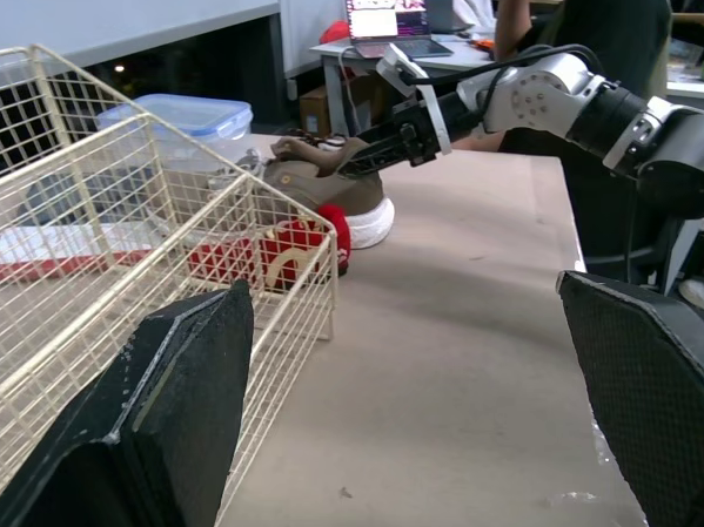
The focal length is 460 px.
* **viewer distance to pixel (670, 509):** 7 cm
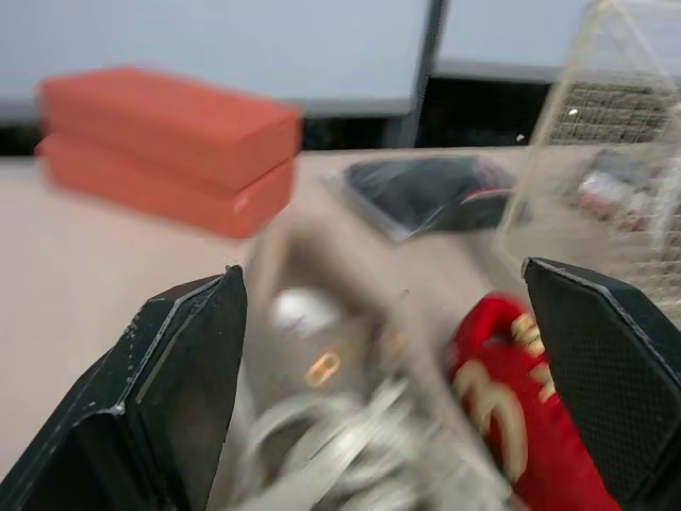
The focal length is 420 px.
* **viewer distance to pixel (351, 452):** 13 cm
